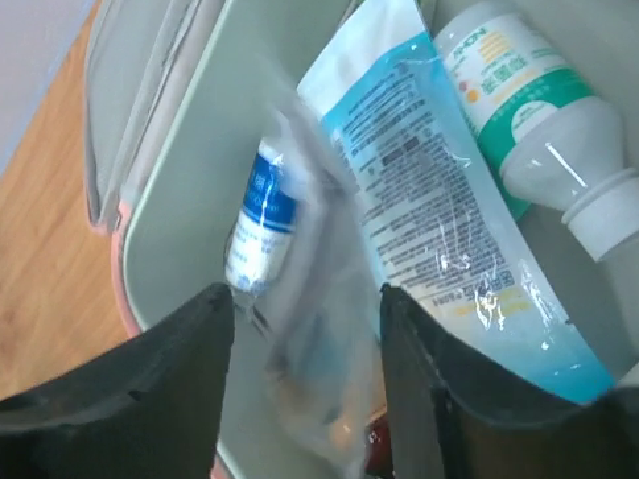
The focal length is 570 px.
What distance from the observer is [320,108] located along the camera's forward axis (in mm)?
266

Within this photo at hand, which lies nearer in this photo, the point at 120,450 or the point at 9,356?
the point at 120,450

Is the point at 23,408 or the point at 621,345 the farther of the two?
the point at 621,345

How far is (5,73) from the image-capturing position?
50.4cm

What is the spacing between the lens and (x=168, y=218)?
30.6cm

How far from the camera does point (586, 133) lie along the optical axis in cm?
18.4

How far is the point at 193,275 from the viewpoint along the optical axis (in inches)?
12.93

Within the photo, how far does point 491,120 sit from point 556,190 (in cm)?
3.3

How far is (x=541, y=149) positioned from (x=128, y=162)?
198 millimetres

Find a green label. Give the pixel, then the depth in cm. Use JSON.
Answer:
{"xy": [532, 114], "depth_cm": 18.9}

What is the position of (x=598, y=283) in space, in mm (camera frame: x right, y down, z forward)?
(108, 17, 216)

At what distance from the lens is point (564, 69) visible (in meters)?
0.19

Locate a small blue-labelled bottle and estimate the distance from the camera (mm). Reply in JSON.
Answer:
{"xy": [259, 213], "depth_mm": 289}

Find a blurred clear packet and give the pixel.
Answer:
(328, 313)

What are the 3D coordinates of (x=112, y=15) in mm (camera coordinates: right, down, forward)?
(-142, -154, 387)

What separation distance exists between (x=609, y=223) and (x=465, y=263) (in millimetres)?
52

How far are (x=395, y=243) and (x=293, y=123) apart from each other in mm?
88

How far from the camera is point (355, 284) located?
10.11 inches

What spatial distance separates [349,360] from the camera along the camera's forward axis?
9.94 inches

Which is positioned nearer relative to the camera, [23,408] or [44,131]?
[23,408]

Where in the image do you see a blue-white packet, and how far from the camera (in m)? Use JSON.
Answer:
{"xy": [433, 206], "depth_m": 0.219}
